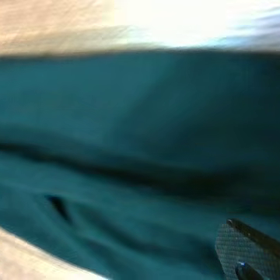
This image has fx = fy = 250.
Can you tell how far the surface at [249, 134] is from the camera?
16.0 centimetres

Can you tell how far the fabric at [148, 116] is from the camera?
17.8 centimetres

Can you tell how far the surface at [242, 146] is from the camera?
16.3 centimetres

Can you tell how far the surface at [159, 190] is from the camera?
18.6 centimetres

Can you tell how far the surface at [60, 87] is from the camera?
19.4 centimetres

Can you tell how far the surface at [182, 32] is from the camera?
15.9 centimetres

